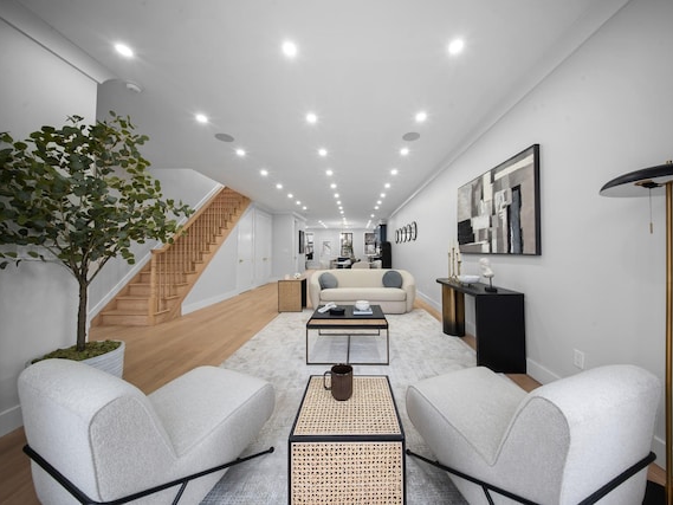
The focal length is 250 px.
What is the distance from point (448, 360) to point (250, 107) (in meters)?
3.53

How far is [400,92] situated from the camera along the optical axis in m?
2.48

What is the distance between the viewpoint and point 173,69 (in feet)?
7.65

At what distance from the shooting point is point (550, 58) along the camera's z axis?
194 cm

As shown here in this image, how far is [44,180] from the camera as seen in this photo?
162 cm

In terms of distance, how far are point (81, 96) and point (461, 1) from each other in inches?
119

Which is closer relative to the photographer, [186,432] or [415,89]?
[186,432]

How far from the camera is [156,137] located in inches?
145

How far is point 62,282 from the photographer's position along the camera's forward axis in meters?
2.15

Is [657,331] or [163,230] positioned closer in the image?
[657,331]

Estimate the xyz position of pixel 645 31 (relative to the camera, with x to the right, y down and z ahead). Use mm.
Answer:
(1894, -1351, 1401)

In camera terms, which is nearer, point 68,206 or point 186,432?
point 186,432

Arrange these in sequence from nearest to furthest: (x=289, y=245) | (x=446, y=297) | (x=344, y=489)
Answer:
(x=344, y=489) < (x=446, y=297) < (x=289, y=245)

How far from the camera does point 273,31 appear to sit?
6.13 feet

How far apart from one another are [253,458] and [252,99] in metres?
3.05

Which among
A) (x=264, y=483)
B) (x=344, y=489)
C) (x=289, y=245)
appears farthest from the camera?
(x=289, y=245)

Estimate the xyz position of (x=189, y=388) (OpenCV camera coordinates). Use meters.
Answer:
(-0.81, 0.76, 1.48)

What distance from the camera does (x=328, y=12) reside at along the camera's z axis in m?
1.69

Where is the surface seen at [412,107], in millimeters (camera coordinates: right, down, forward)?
(855, -1597, 2717)

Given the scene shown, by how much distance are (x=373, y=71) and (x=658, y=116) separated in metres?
1.95

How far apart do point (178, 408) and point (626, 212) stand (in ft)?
9.46

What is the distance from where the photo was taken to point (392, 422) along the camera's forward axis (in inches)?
43.8

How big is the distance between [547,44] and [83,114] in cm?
380
